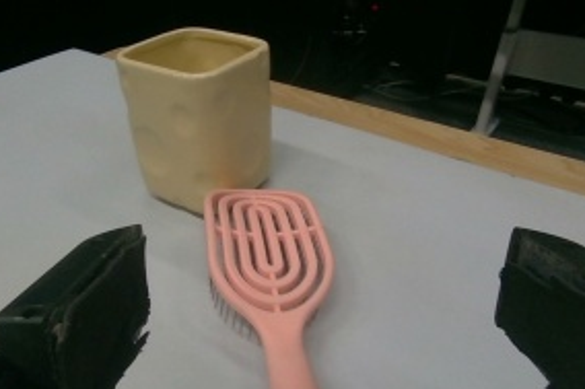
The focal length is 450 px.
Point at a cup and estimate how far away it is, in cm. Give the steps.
Pixel: (200, 143)
Edges: (133, 133), (268, 104)
Apparent span = √((268 - 133)² + (133 - 104)²) = 138 px
Real span ≈ 9.6 cm
Distance from the camera = focal length · real span / apparent span = 450 · 9.6 / 138 = 31.3 cm
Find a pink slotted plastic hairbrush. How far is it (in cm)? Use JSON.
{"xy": [270, 256], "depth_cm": 26.0}
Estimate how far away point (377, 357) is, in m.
0.240
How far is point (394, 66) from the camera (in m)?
2.142
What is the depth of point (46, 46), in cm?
84.1
